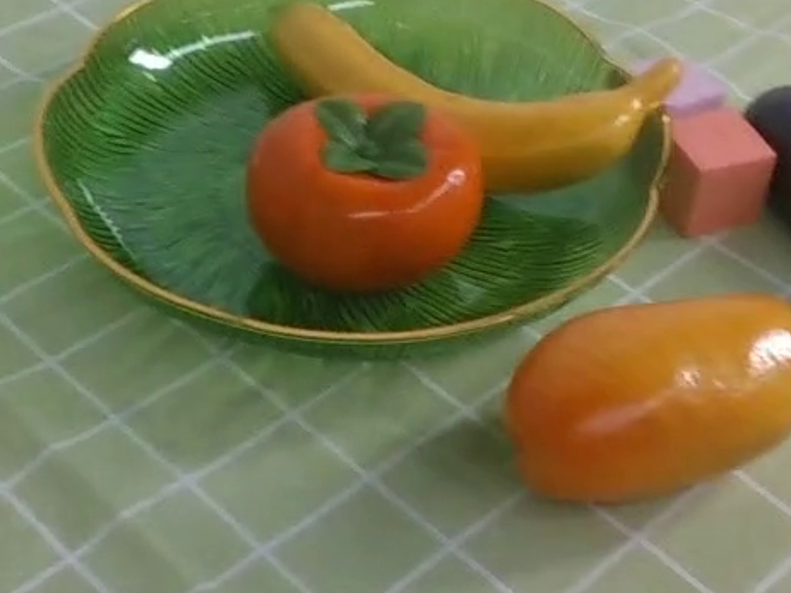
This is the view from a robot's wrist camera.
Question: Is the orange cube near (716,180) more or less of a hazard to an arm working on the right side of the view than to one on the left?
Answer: more

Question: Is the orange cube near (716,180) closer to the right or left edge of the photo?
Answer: right

